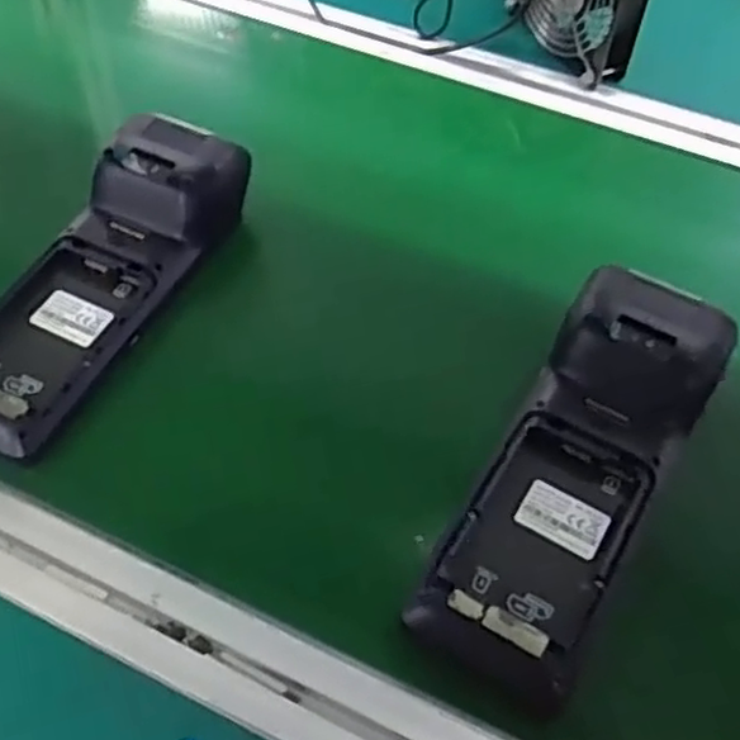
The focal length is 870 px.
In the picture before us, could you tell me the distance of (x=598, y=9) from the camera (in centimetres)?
57.8

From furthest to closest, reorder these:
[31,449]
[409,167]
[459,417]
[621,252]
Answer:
[409,167] > [621,252] > [459,417] > [31,449]

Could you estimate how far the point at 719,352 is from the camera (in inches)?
17.10

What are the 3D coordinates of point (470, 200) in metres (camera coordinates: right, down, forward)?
(0.076, -0.128, 0.655)

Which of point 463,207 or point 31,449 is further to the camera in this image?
point 463,207

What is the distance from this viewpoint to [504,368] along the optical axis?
484 millimetres

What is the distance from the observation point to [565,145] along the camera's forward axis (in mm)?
620

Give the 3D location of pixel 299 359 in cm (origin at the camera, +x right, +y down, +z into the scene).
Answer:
(-4.4, -0.7, 55.1)

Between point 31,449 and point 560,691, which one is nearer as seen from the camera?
point 560,691

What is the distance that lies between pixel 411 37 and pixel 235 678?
481 mm

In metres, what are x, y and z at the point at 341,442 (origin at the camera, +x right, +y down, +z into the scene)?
(-0.017, 0.045, 0.536)

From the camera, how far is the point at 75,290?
490 mm

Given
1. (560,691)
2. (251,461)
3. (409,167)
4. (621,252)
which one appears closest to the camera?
(560,691)

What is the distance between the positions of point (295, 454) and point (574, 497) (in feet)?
0.617

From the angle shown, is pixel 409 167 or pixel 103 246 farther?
pixel 409 167

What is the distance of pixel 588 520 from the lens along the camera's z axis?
417 mm

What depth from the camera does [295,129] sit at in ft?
2.229

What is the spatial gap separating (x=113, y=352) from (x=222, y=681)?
0.186 metres

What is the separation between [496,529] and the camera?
0.416 m

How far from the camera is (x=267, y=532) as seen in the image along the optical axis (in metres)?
0.535

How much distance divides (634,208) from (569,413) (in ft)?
0.724

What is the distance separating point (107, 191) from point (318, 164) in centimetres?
21.7

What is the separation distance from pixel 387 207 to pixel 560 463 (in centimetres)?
30.8
